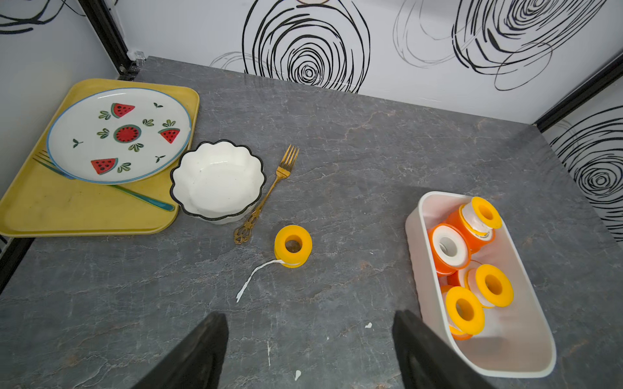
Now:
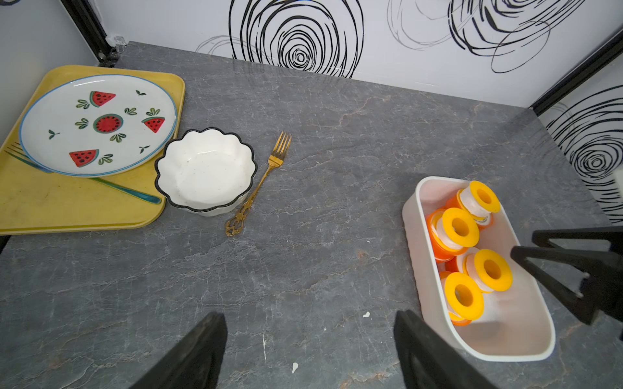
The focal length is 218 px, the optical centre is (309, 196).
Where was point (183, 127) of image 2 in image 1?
[197, 138]
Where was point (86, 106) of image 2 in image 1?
[107, 117]
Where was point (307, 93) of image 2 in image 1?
[315, 107]
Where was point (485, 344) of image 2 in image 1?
[486, 359]
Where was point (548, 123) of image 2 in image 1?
[552, 139]
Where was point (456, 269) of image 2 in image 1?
[457, 283]
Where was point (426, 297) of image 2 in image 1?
[427, 310]
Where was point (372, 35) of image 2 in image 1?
[378, 53]
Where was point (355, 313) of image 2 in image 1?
[358, 324]
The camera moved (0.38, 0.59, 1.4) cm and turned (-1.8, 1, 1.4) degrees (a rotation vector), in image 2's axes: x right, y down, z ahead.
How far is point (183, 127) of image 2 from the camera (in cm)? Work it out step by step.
In image 1: (197, 138)
Lens distortion: small
Corrected for the turn = (197, 138) rotated by (1.8, -1, -1.4) degrees = (190, 133)
Shift in x = 190 - 183 = 7 px, too small to triangulate
Depth by eye ≈ 40.2 cm
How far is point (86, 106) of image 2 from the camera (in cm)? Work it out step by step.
In image 1: (107, 117)
Lens distortion: small
Corrected for the turn = (107, 117) rotated by (1.8, -1, -1.4) degrees = (95, 113)
Shift in x = 95 - 86 = 9 px, too small to triangulate
Depth by eye ≈ 37.1 cm
